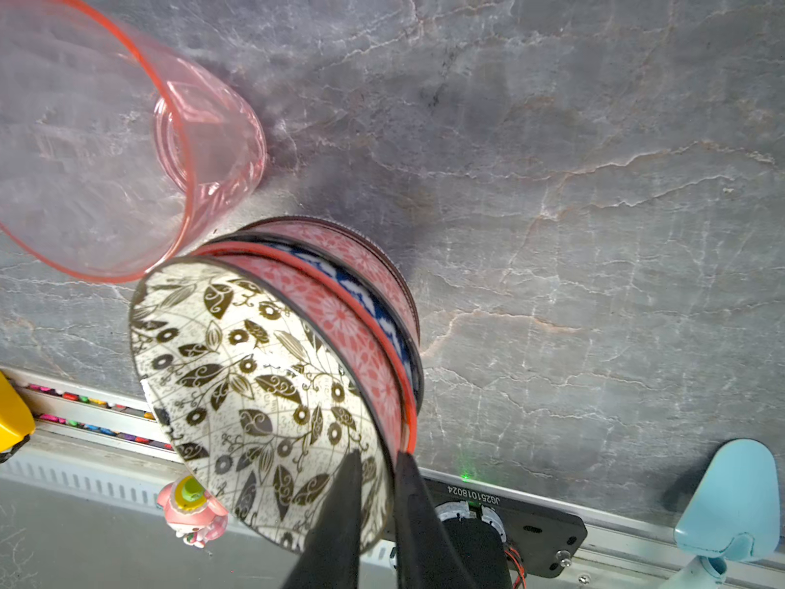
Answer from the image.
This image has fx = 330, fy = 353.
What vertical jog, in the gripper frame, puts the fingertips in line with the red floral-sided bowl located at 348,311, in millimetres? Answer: You'd move 34 mm up.
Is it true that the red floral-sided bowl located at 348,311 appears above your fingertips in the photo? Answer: Yes.
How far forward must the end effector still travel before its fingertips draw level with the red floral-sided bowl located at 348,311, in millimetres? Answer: Something like 26 mm.
